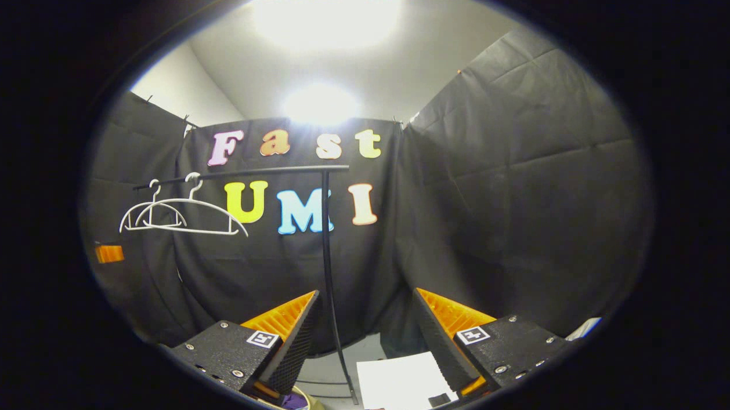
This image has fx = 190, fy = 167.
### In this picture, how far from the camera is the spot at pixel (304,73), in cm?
187.5 cm

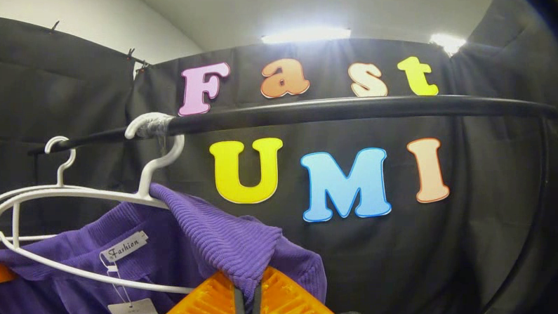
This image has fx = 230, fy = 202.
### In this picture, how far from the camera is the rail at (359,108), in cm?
15.3 cm

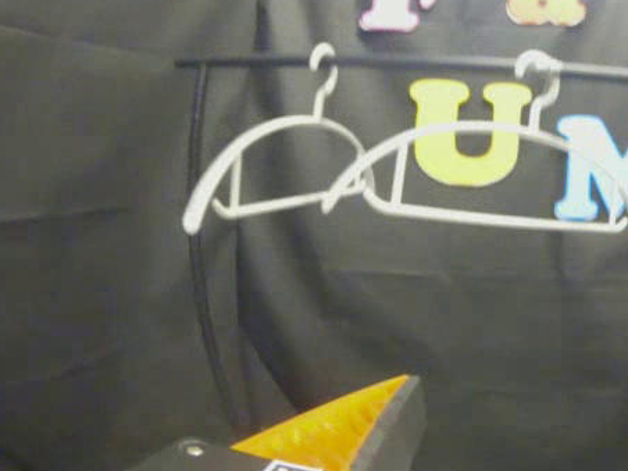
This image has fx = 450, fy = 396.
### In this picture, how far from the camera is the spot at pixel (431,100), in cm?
109.9 cm

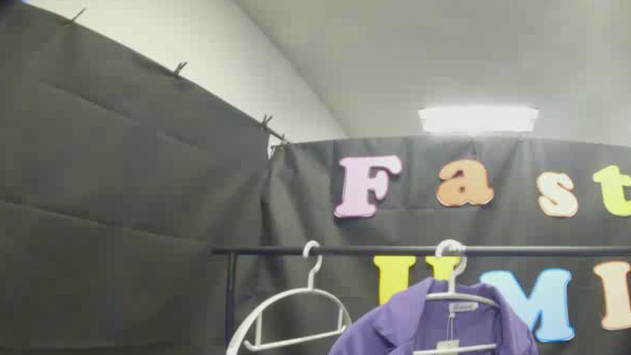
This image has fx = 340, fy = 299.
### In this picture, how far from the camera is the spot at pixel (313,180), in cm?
154.9 cm

